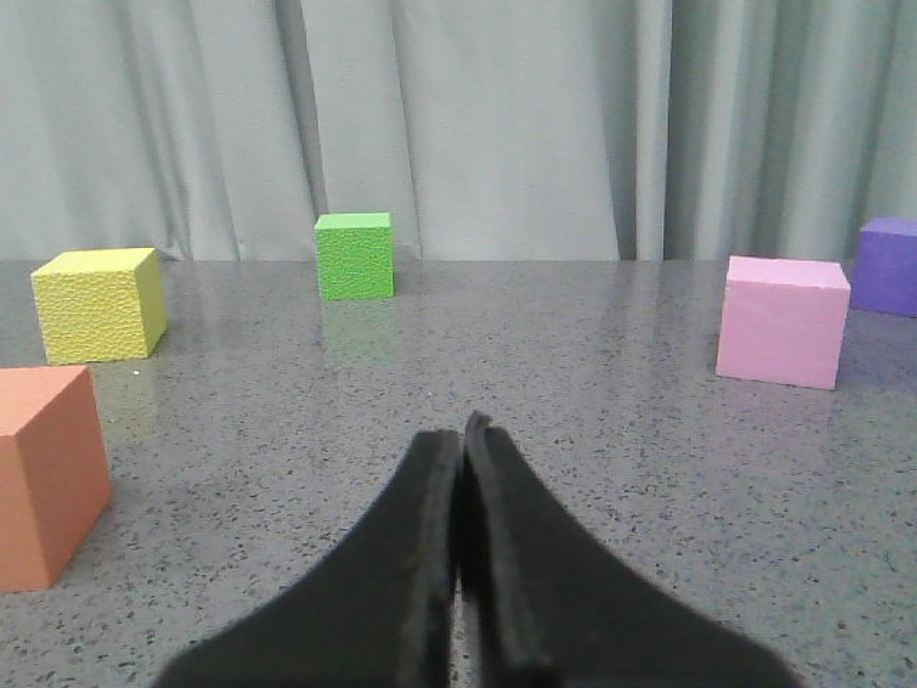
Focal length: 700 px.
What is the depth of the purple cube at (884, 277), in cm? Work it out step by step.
True size ≈ 7.2 cm
Endpoints: (884, 218), (884, 311)
Size in pixels = 311 - 218 = 93 px
Depth = focal length × true size / size in pixels = 700 × 7.2 / 93 = 54.2 cm
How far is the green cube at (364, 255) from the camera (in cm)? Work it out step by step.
True size ≈ 6.0 cm
Endpoints: (319, 257), (393, 254)
Size in pixels = √((393 - 319)² + (257 - 254)²) = 74 px
Depth = focal length × true size / size in pixels = 700 × 6.0 / 74 = 56.8 cm
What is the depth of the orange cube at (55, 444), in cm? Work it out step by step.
True size ≈ 8.1 cm
Endpoints: (55, 367), (55, 581)
Size in pixels = 581 - 367 = 214 px
Depth = focal length × true size / size in pixels = 700 × 8.1 / 214 = 26.5 cm
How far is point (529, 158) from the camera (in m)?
0.67
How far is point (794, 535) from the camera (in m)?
0.27
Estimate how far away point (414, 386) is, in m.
0.41
